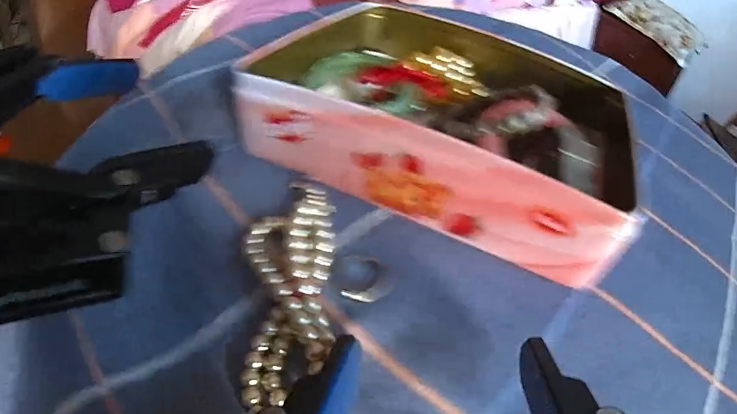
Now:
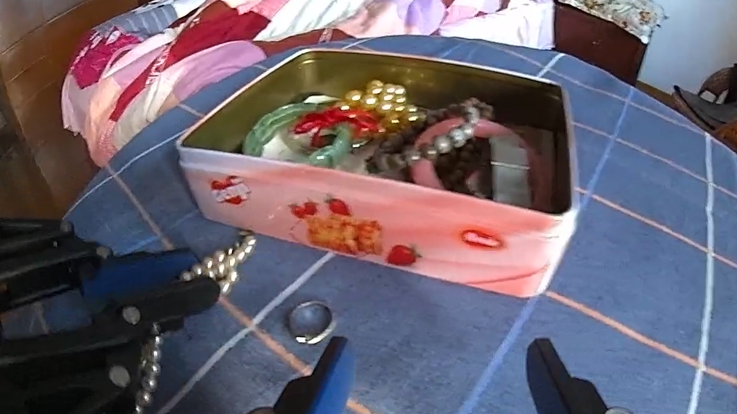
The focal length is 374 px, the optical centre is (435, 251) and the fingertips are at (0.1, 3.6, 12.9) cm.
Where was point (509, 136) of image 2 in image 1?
[573, 129]
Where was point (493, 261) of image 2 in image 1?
[554, 246]
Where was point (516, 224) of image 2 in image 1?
[588, 214]
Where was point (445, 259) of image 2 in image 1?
[507, 237]
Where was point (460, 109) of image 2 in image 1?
[529, 92]
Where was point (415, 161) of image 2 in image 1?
[482, 133]
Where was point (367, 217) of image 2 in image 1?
[438, 180]
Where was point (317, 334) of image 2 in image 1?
[361, 291]
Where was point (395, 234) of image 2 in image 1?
[463, 203]
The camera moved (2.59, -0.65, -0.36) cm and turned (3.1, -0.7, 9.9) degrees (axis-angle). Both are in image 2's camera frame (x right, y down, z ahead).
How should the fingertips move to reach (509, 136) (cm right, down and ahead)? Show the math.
In image 1: (573, 129)
Lens distortion: too large to triangulate
Estimated depth ≈ 18.8 cm
Right of the camera ≈ 3.9 cm
Down from the camera ≈ -6.1 cm
Offset = (right, down, depth) − fingertips = (3.9, -6.1, 18.8) − (0.1, 3.6, 12.9) = (3.8, -9.7, 5.9) cm
Would the fingertips close on that exact spot? no
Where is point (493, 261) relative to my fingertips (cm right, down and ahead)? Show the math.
In image 1: (554, 246)
Lens distortion: small
With the camera's turn undone = (554, 246) rotated by (-3.1, 0.7, -9.9) degrees = (558, 245)
Disparity in x = 558 − 493 = 65 px
Pixels from centre = 558 − 435 = 123 px
Depth = (focal length × move right − pixels from centre × move ahead) ÷ disparity = (374 × 2.59 − 123 × (-0.36)) ÷ 65 = (968.66 − (-44.28)) ÷ 65 = 1012.94 ÷ 65 = 15.6 cm
Right of the camera = (x − centre x) × depth ÷ focal length = (493 − 435) × 15.6 ÷ 374 = 2.4 cm
Down from the camera = (y − centre y) × depth ÷ focal length = (261 − 251) × 15.6 ÷ 374 = 0.4 cm
Offset = (right, down, depth) − fingertips = (2.4, 0.4, 15.6) − (0.1, 3.6, 12.9) = (2.3, -3.2, 2.7) cm
Would the fingertips close on that exact spot? no
